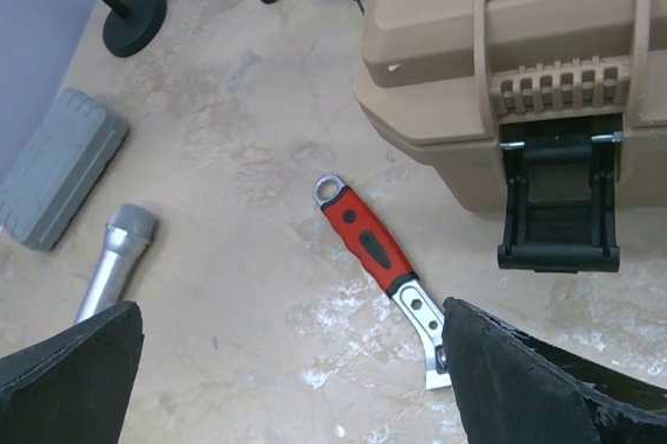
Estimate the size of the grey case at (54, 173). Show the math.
Actual size ≈ 19.6 cm
Opposite edges: (13, 237), (100, 104)
Size in pixels = sqrt((100 - 13)^2 + (237 - 104)^2) = 159 px
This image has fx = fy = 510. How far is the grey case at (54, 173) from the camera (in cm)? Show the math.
Distance = focal length * actual size / size in pixels = 510 * 19.6 / 159 = 62.9 cm
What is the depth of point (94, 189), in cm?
64.8
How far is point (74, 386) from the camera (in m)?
0.102
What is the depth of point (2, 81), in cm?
75.2
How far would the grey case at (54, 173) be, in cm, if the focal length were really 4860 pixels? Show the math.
Distance = focal length * actual size / size in pixels = 4860 * 19.6 / 159 = 599.1 cm
